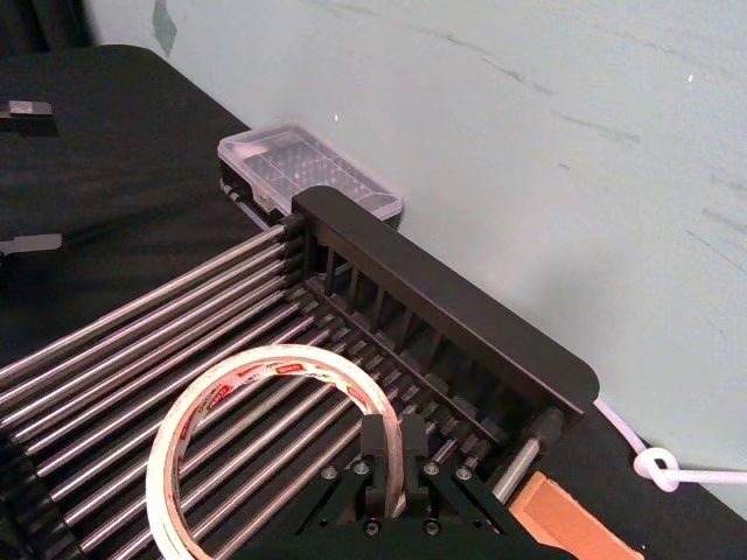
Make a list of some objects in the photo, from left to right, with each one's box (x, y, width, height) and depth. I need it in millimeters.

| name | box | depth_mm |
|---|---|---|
| black metal roller rack | [0, 187, 599, 373] | 258 |
| clear plastic organizer box | [218, 124, 185, 96] | 397 |
| orange block | [510, 473, 134, 87] | 255 |
| white knotted cord | [594, 399, 153, 93] | 295 |

